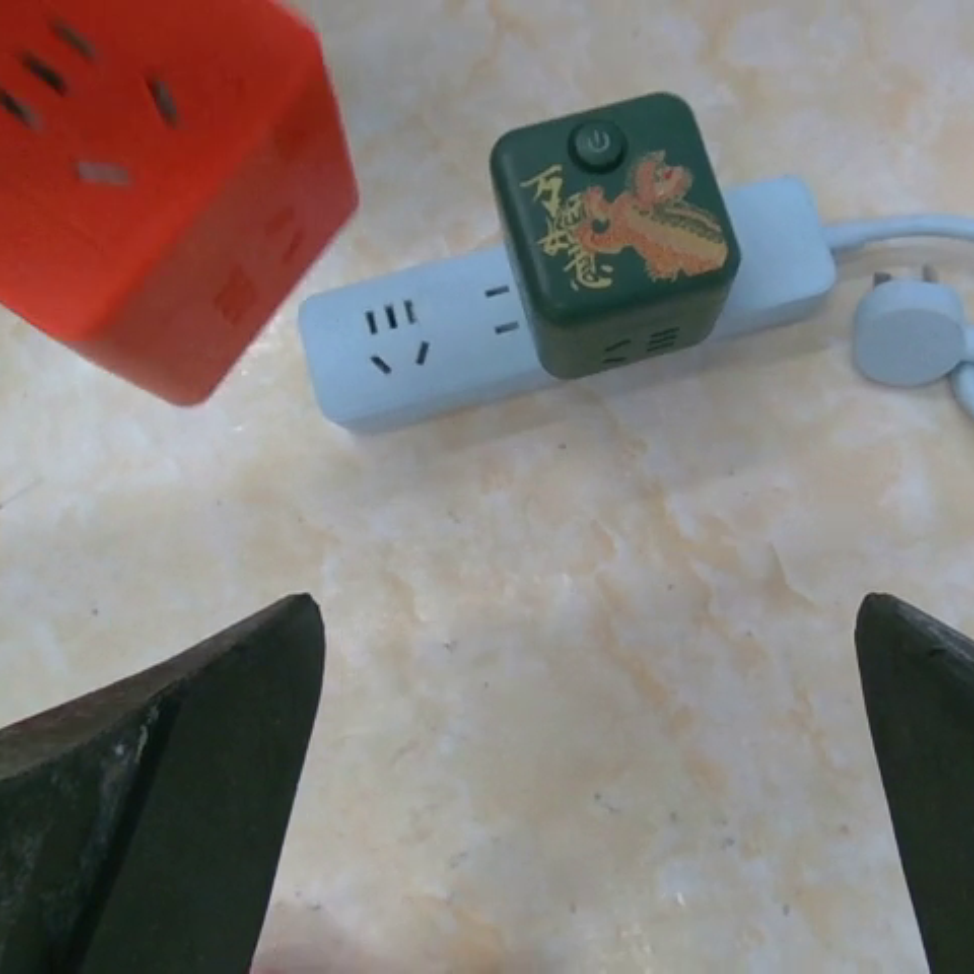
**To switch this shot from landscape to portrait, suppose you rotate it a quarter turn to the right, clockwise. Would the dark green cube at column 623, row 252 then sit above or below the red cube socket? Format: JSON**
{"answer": "below"}

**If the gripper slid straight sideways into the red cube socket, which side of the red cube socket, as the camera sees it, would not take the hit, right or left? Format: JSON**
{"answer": "left"}

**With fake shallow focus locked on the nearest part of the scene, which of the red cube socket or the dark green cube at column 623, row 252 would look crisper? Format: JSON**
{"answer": "the red cube socket"}

